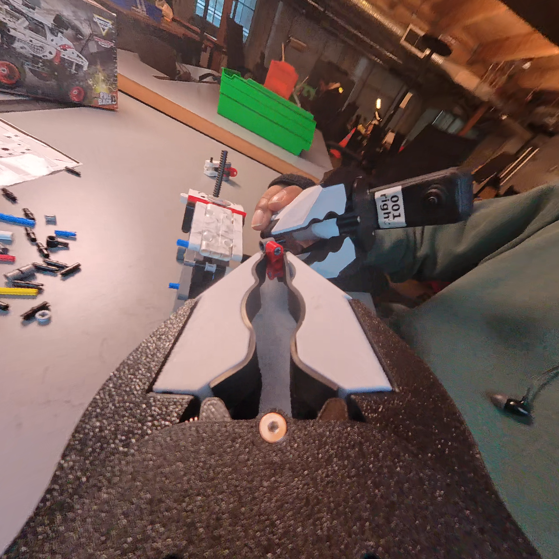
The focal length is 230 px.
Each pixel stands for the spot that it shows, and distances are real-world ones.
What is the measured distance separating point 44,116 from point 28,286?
0.345 meters

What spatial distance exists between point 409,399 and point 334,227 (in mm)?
188

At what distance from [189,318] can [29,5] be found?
54.1 centimetres

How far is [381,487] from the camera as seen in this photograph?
1.72 inches

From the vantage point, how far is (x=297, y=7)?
4132 millimetres

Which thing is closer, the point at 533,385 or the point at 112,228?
the point at 533,385

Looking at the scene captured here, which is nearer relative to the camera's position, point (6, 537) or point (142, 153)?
point (6, 537)

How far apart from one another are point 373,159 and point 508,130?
3.144 meters

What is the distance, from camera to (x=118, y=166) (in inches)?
13.39

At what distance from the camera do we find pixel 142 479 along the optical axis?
0.146ft

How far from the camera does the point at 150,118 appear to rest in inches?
20.70

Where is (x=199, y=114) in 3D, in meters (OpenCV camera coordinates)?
(-0.200, -0.412, 0.585)

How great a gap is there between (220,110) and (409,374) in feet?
2.657

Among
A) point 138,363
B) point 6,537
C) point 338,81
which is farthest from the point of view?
point 338,81

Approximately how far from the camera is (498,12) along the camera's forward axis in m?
3.736

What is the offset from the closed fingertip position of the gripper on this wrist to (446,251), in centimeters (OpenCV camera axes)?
(26.0, -3.0, 21.3)

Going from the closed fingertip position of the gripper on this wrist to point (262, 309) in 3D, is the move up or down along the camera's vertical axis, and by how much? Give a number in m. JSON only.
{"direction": "down", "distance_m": 0.048}

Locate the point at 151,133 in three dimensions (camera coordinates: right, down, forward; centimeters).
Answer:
(-25.6, -29.3, 47.0)

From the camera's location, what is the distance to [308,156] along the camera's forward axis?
2.610 feet

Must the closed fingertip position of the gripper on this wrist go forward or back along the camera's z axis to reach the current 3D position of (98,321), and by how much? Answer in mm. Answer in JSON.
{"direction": "forward", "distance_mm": 30}

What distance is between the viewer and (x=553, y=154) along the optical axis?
4.343 m

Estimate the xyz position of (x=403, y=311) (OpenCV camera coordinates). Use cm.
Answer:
(17.9, 4.6, 33.8)

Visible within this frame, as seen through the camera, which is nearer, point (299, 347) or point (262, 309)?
point (299, 347)

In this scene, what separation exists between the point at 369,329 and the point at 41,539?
0.290ft

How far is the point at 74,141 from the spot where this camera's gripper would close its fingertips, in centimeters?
39.5

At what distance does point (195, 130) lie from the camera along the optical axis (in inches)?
23.29

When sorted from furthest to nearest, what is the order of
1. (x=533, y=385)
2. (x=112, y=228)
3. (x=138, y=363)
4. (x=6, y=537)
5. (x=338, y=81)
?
1. (x=338, y=81)
2. (x=112, y=228)
3. (x=533, y=385)
4. (x=6, y=537)
5. (x=138, y=363)
